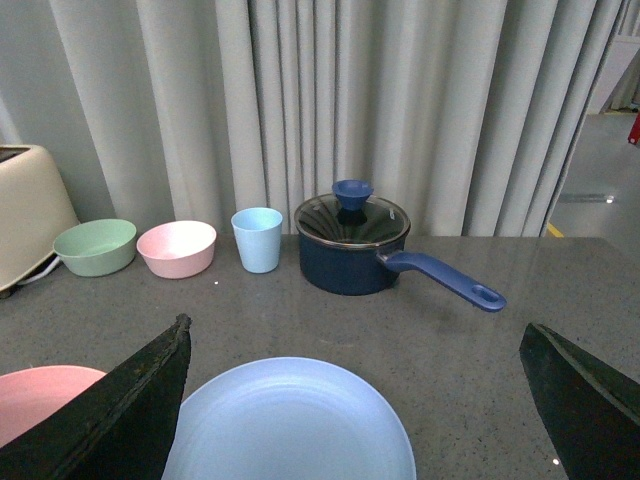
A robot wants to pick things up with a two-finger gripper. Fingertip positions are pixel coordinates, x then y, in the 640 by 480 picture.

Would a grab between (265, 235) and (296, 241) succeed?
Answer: No

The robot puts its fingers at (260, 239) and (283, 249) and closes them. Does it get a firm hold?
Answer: Yes

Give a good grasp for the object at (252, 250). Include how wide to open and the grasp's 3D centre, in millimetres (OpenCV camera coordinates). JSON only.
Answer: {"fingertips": [[228, 246], [286, 245]], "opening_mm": 86, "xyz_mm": [-94, 2, 599]}

